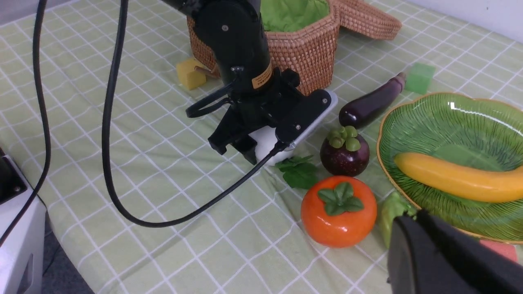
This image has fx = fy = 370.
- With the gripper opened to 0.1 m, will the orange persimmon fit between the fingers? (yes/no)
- yes
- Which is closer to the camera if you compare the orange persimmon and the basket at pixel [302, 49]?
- the orange persimmon
